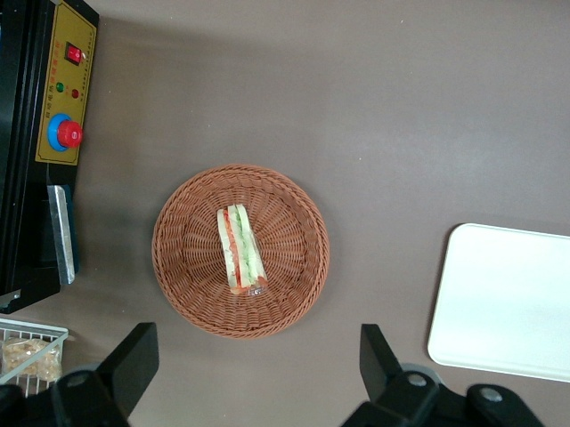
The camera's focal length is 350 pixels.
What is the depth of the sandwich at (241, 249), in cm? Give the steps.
Physical size ≈ 5.2 cm
Opposite edges: (223, 253), (256, 247)
Size in pixels = √((256 − 223)² + (253 − 247)²) = 34 px
Depth = focal length × physical size ÷ size in pixels = 350 × 5.2 ÷ 34 = 53.5 cm
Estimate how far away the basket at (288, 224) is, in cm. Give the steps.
Physical size ≈ 29.3 cm
Opposite edges: (152, 251), (329, 251)
Size in pixels = 329 − 152 = 177 px
Depth = focal length × physical size ÷ size in pixels = 350 × 29.3 ÷ 177 = 57.9 cm
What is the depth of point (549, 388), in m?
0.632
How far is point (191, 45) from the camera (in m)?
0.580
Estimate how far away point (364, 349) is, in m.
0.138
